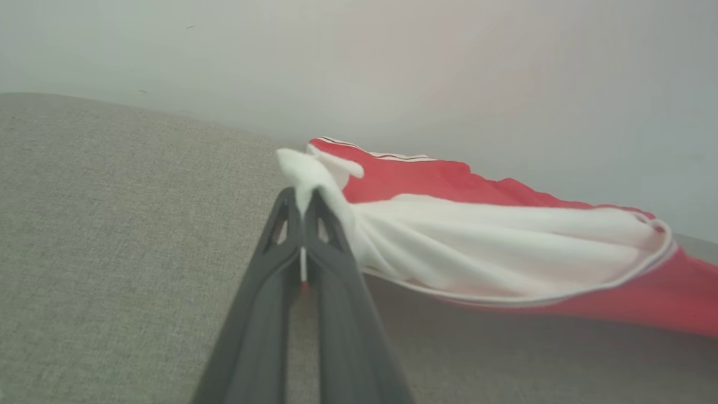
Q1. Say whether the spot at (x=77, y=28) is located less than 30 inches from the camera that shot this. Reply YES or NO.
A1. YES

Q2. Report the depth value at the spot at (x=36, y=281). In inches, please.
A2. 6.8 inches

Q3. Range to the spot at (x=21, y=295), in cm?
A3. 16.6 centimetres

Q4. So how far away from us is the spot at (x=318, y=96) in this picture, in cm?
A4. 50.0 centimetres

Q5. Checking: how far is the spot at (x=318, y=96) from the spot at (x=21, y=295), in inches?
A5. 16.1 inches

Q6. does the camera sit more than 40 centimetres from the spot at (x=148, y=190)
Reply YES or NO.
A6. NO

